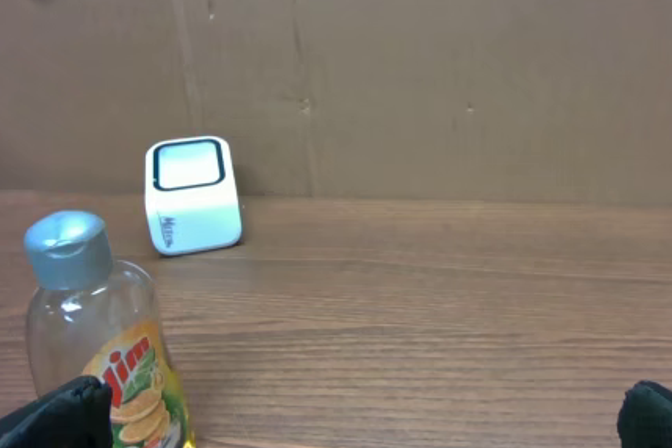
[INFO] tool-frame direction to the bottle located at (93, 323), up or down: down
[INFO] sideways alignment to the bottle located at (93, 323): 12.9cm left
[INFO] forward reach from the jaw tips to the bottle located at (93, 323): 11.4cm
